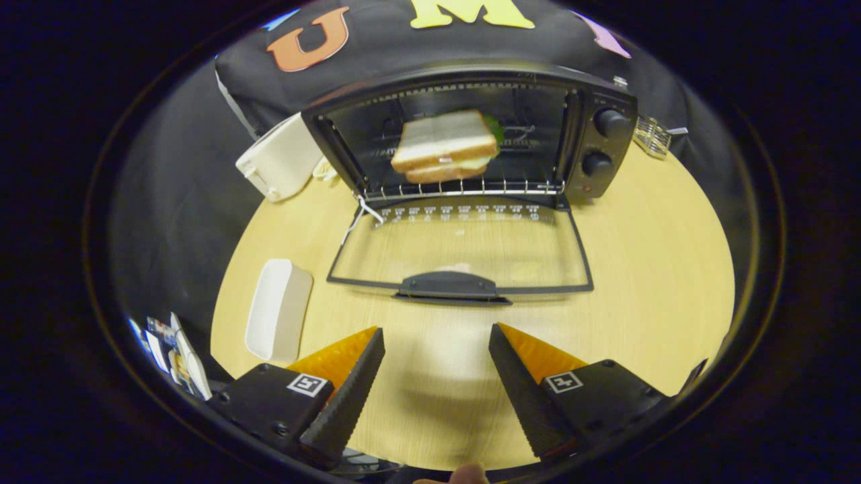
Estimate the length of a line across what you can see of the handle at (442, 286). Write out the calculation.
Actual size ≈ 8.3 cm
Opposite edges: (401, 284), (495, 290)
Apparent size = √((495 − 401)² + (290 − 284)²) = 94 px
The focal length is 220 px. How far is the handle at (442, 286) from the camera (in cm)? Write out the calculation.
Depth = focal length × actual size / apparent size = 220 × 8.3 / 94 = 19.4 cm
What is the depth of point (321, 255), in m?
0.290
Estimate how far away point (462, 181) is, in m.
0.243
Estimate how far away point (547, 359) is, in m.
0.088
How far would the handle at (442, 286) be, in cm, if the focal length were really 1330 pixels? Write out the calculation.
Depth = focal length × actual size / apparent size = 1330 × 8.3 / 94 = 117.4 cm
